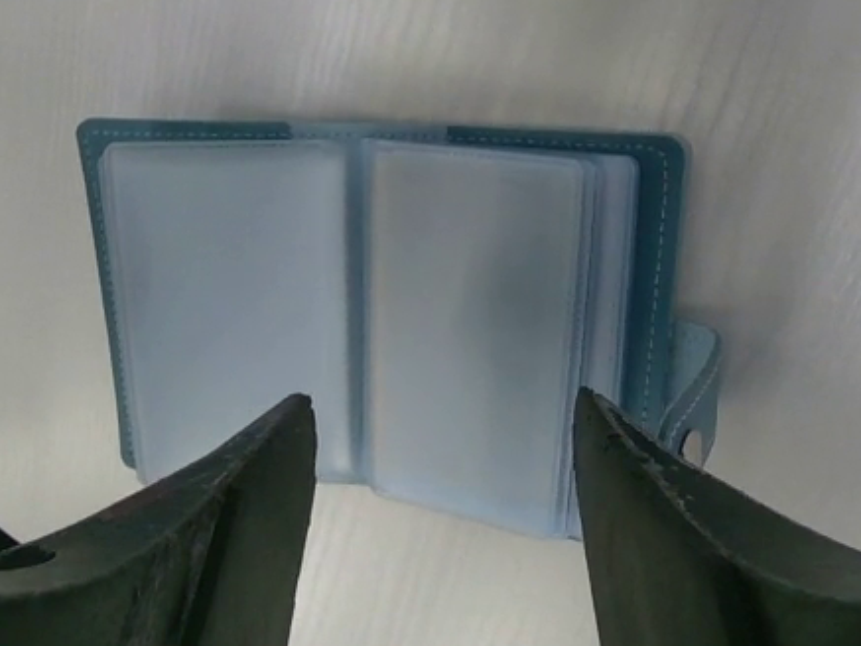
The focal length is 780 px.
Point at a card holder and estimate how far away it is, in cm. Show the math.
Position in the image: (432, 278)
Opposite edges: (391, 494), (402, 126)
Size in pixels = √((402 − 391)² + (494 − 126)²) = 368 px
Actual size ≈ 9.8 cm
Distance = focal length × actual size ÷ size in pixels = 780 × 9.8 ÷ 368 = 20.8 cm
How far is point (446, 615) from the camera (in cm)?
22.8
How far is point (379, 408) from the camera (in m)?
0.207
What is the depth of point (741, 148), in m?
0.163
